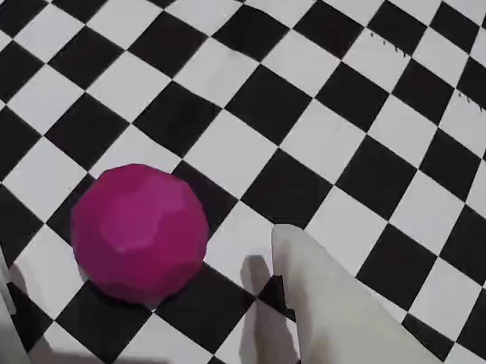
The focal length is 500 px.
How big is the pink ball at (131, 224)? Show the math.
Actual span ≈ 3.1 cm
Endpoints: (93, 186), (187, 280)
Apparent span = sqrt((187 - 93)^2 + (280 - 186)^2) = 133 px
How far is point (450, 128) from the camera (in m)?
0.155
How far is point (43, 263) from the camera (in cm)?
13.0
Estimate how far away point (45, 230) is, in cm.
13.4
